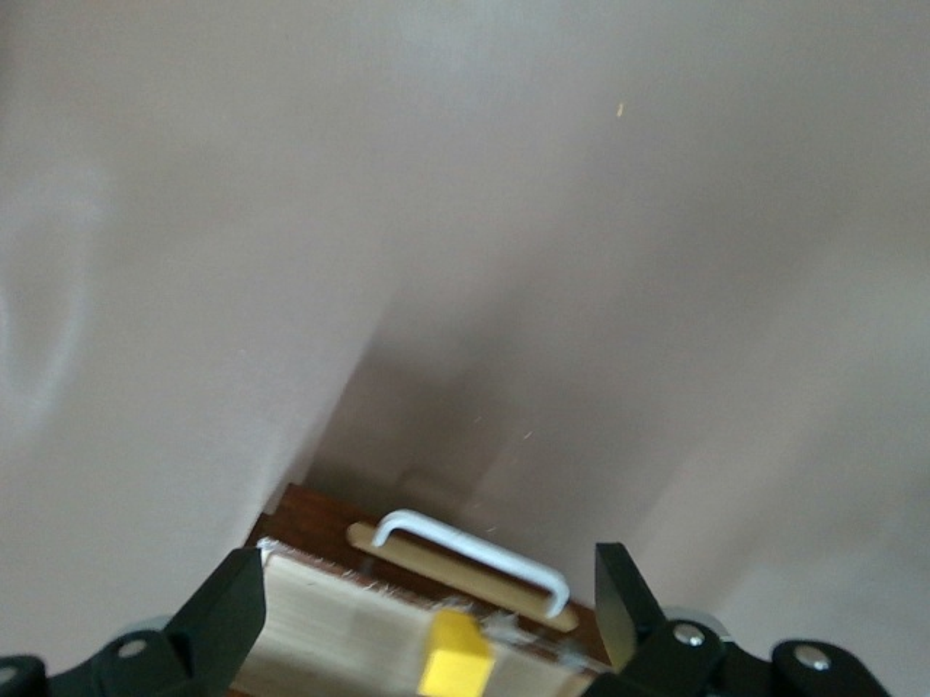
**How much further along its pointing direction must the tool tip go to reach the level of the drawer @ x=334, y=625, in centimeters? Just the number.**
31.2

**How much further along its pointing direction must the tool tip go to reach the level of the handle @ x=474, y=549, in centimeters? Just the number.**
27.3

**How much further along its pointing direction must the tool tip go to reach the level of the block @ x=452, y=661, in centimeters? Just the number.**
26.3

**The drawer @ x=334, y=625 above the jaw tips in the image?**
no

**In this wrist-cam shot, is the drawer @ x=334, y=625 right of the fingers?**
no

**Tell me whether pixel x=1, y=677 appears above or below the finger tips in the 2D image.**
below

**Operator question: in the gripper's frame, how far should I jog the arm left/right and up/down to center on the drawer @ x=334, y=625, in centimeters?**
10.5 to the left / 22.2 down

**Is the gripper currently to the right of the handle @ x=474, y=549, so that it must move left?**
no

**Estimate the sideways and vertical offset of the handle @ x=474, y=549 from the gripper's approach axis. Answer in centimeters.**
1.8 to the right / 13.2 down

